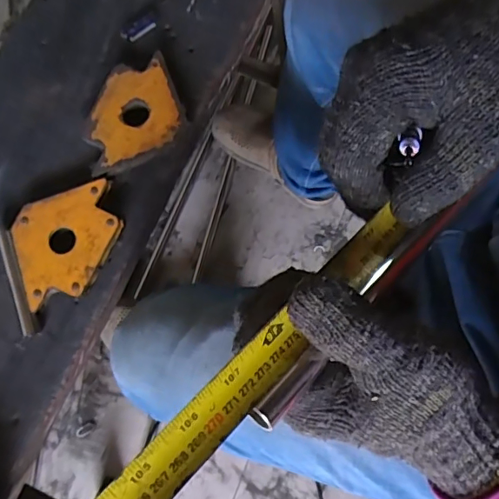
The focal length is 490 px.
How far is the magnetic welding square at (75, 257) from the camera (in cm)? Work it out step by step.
Opposite edges: (17, 263), (123, 225)
Physical span ≈ 11.7 cm
Span in the image = sqrt((123 - 17)^2 + (263 - 225)^2) = 113 px
Depth = focal length * physical span / span in the image = 490 * 11.7 / 113 = 50.7 cm
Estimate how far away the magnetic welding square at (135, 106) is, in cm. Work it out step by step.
Opposite edges: (86, 138), (180, 101)
Physical span ≈ 10.8 cm
Span in the image = sqrt((180 - 86)^2 + (138 - 101)^2) = 101 px
Depth = focal length * physical span / span in the image = 490 * 10.8 / 101 = 52.4 cm
